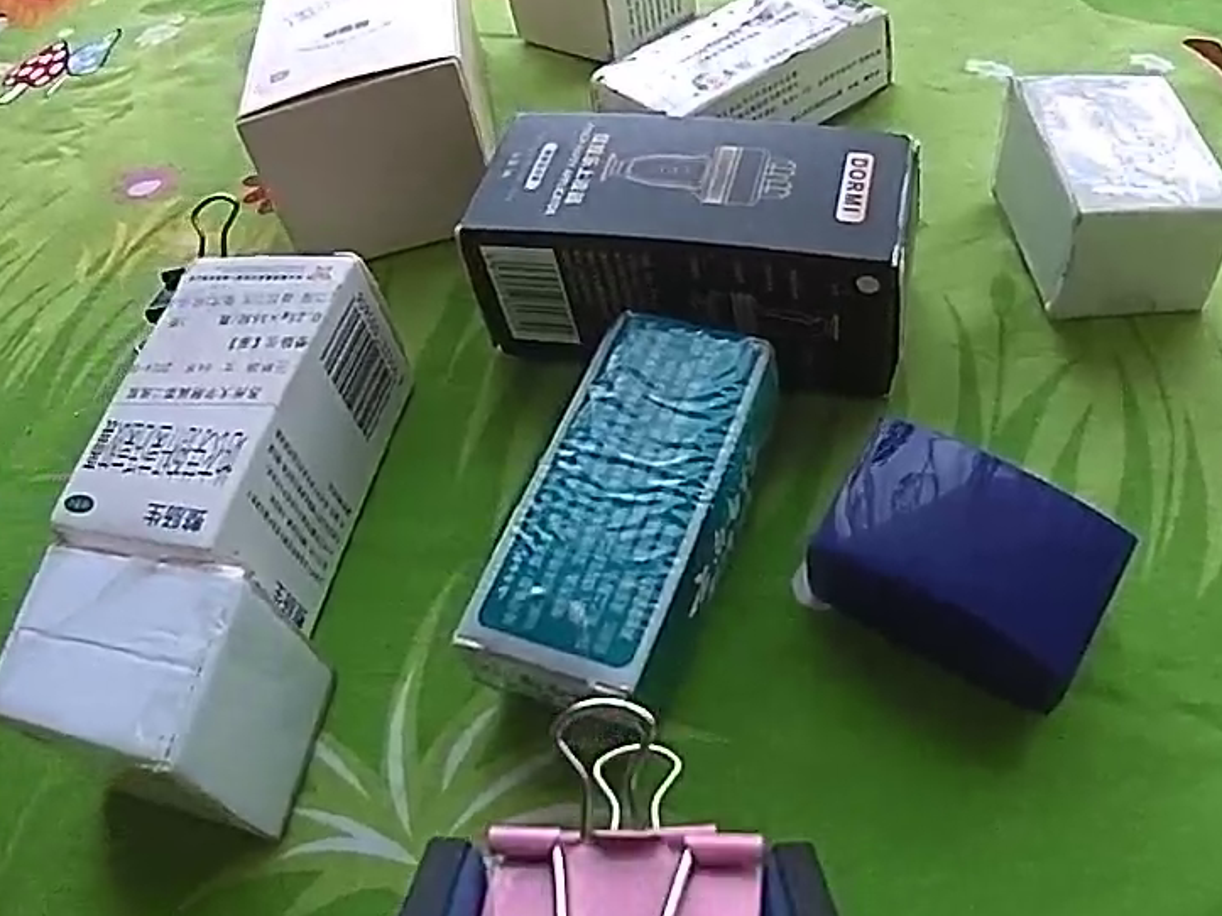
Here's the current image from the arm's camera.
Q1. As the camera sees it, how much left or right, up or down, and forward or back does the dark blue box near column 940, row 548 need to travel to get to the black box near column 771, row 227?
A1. Left by 24mm, up by 57mm, forward by 15mm

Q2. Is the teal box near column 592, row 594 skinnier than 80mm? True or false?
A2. True

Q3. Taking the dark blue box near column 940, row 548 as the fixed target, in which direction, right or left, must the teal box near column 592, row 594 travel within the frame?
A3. Right

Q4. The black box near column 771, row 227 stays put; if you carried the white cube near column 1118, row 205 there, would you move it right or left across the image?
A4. Left

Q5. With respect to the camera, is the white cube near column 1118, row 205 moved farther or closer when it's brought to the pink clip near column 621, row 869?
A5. Closer

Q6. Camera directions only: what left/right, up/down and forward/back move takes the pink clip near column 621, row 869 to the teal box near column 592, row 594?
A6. Left by 5mm, up by 31mm, forward by 47mm

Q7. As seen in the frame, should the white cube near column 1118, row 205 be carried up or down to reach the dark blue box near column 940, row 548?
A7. Down

